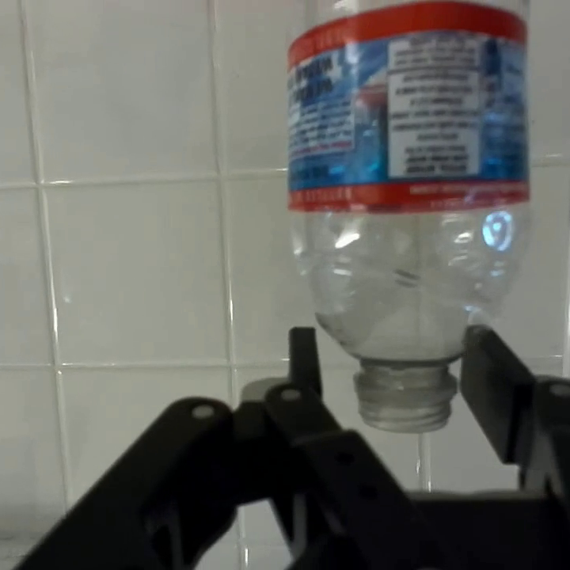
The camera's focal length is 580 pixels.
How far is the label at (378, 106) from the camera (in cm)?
14.0
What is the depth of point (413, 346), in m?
0.147
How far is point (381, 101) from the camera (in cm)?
13.2
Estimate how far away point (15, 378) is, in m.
0.356
